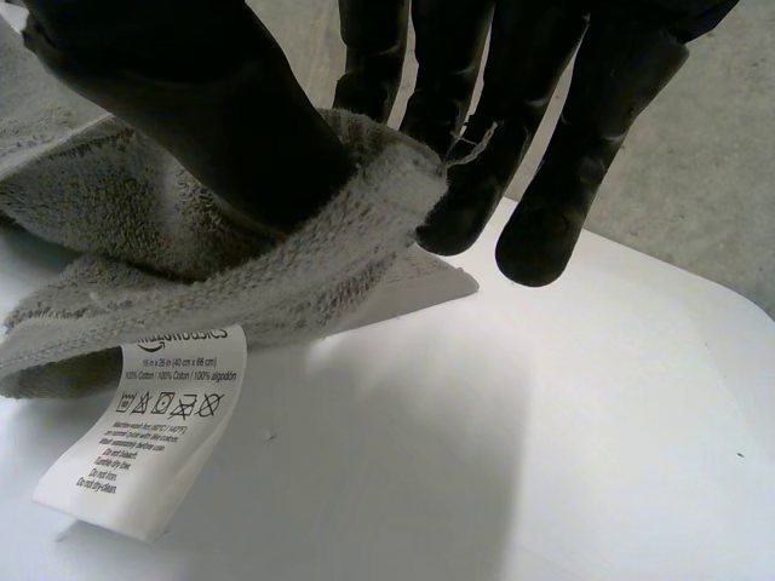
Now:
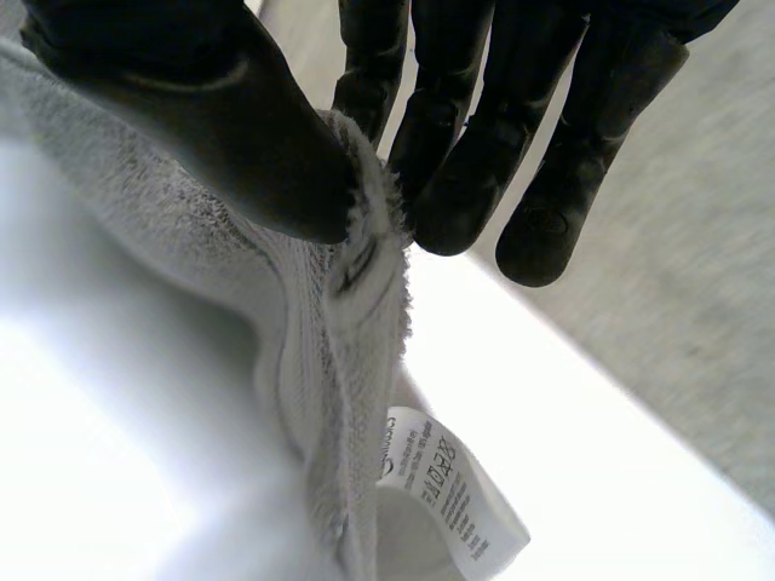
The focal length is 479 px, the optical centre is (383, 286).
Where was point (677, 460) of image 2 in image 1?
[626, 257]
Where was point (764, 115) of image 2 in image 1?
out of view
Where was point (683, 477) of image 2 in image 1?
[638, 268]
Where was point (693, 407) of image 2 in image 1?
[621, 205]
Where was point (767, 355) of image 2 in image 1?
[673, 119]
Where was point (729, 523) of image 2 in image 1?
[694, 293]
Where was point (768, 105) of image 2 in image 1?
out of view
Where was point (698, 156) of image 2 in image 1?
out of view
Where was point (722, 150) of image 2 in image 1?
out of view
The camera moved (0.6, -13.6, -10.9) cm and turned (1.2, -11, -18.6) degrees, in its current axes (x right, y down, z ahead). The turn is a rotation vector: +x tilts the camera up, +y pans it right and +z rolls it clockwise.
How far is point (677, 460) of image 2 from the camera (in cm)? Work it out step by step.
In image 1: (626, 257)
Lens distortion: small
With the camera's turn undone = (626, 257) rotated by (-1.2, 11, 18.6) degrees = (749, 369)
Disparity in y = 369 - 460 = -91 px
Pixels from centre = 369 - 286 = 83 px
Depth = (focal length * move down - pixels from centre * move ahead) / disparity = (479 * (-13.6) - 83 * (-10.9)) / (-91) = (-6514.4 - (-904.7)) / (-91) = -5609.7 / (-91) = 61.6 cm
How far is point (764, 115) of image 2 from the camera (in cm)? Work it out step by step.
In image 1: out of view, so can't triangulate
Depth by eye ≈ 55.0 cm
